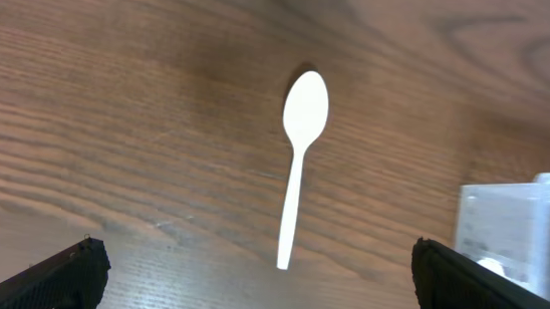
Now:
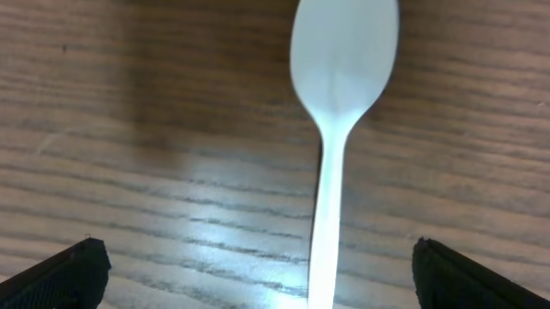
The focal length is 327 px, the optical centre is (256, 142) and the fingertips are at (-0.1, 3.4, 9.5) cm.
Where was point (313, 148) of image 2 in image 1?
[288, 156]
